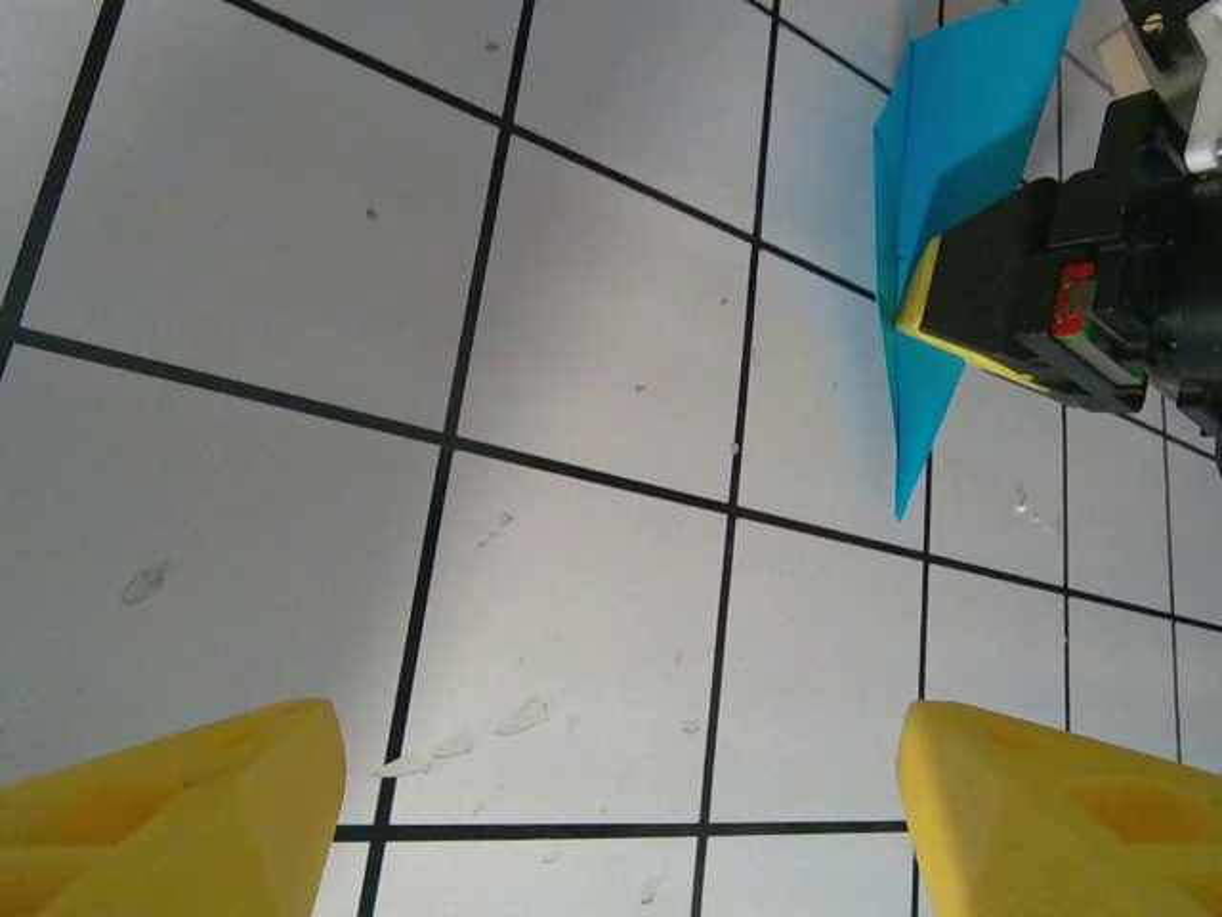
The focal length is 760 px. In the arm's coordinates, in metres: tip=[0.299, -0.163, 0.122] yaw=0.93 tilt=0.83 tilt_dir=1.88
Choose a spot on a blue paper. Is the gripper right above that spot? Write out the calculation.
Blue paper: pixel (957, 125)
Spot straight below the gripper: (373, 670)
Gap right in the image ≈ 0.197 m
Gap up in the image ≈ 0.196 m
Image right, in the arm's axes = (cos(yaw), sin(yaw)) = (cos(0.93), sin(0.93)) = (0.598, 0.802)
Image up, in the arm's axes = (-sin(yaw), cos(yaw)) = (-0.802, 0.598)
Move = gap right · image right + gap up · image up = 0.197 · (0.598, 0.802) + 0.196 · (-0.802, 0.598) = (-0.039, 0.275) m
Target = tip + move = (0.299, -0.163) + (-0.039, 0.275) = (0.260, 0.112) m
Length of the move = √((-0.039)² + 0.275²) = 0.278 m
Lined up (within 0.02 m)? 0.278 ≥ 0.02, so no
